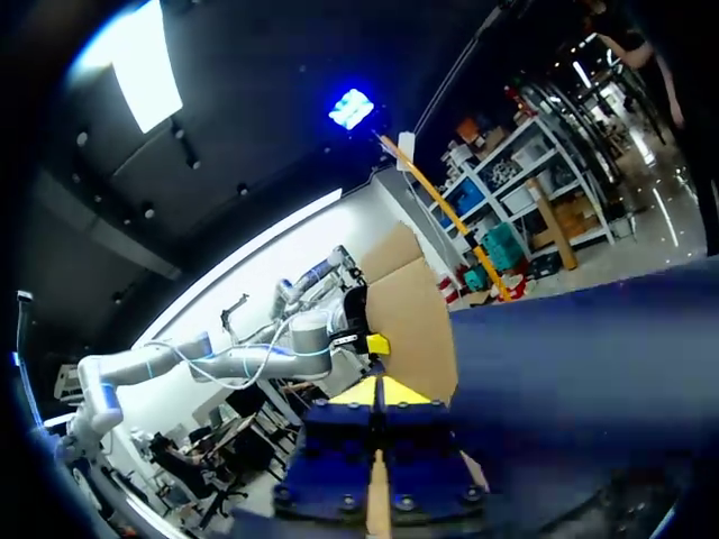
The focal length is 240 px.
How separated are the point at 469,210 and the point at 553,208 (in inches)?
48.34

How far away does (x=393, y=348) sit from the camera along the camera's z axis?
0.306 m

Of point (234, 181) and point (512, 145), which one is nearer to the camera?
point (512, 145)

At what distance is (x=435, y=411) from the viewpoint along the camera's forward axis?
78mm

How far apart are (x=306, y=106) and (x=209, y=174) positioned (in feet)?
4.585

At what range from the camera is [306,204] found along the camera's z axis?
2.985m

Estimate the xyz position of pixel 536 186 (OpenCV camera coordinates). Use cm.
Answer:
(153.4, -97.0, 171.4)

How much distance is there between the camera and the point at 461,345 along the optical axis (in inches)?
21.78

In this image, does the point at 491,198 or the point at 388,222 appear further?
the point at 388,222

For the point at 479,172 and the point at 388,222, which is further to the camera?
the point at 388,222

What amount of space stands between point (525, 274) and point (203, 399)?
4638 mm

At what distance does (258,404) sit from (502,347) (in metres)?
2.097

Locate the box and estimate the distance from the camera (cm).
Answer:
(410, 316), 23.6 cm

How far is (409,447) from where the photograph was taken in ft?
0.208

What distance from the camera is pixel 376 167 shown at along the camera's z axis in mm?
3590

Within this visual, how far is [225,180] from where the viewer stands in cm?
232.3

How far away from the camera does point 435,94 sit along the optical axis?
2.337m

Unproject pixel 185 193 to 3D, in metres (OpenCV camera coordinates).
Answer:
(-2.286, -1.140, 1.968)
